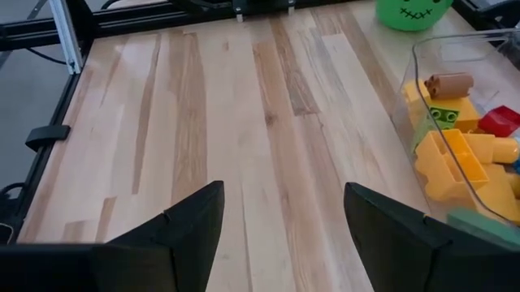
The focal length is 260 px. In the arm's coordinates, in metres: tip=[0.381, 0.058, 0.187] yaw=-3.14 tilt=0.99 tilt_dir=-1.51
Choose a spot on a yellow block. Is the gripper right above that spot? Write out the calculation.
Yellow block: pixel (496, 194)
Going straight down, the gripper lands at: (286, 279)
Error right in the picture ~ 0.216 m
Error up in the picture ~ 0.070 m
Picture right, in the arm's axes = (cos(yaw), sin(yaw)) = (cos(-3.14), sin(-3.14)) = (-1.000, -0.002)
Picture up, in the arm's axes = (-sin(yaw), cos(yaw)) = (0.002, -1.000)
Move = error right * picture right + error up * picture up = 0.216 * (-1.000, -0.002) + 0.070 * (0.002, -1.000) = (-0.216, -0.070) m
Goal = tip + move = (0.381, 0.058) + (-0.216, -0.070) = (0.165, -0.012) m
Length of the move = sqrt((-0.216)**2 + (-0.070)**2) = 0.227 m
Lined up (within 0.02 m)? 0.227 >= 0.02, so no
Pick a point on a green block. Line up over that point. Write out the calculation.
Green block: pixel (466, 220)
Going straight down, the gripper lands at: (286, 279)
Error right in the picture ~ 0.172 m
Error up in the picture ~ 0.042 m
Picture right, in the arm's axes = (cos(yaw), sin(yaw)) = (cos(-3.14), sin(-3.14)) = (-1.000, -0.002)
Picture up, in the arm's axes = (-sin(yaw), cos(yaw)) = (0.002, -1.000)
Move = error right * picture right + error up * picture up = 0.172 * (-1.000, -0.002) + 0.042 * (0.002, -1.000) = (-0.172, -0.042) m
Goal = tip + move = (0.381, 0.058) + (-0.172, -0.042) = (0.209, 0.016) m
Length of the move = sqrt((-0.172)**2 + (-0.042)**2) = 0.177 m
Lined up to begin with (within 0.02 m)? 0.177 >= 0.02, so no
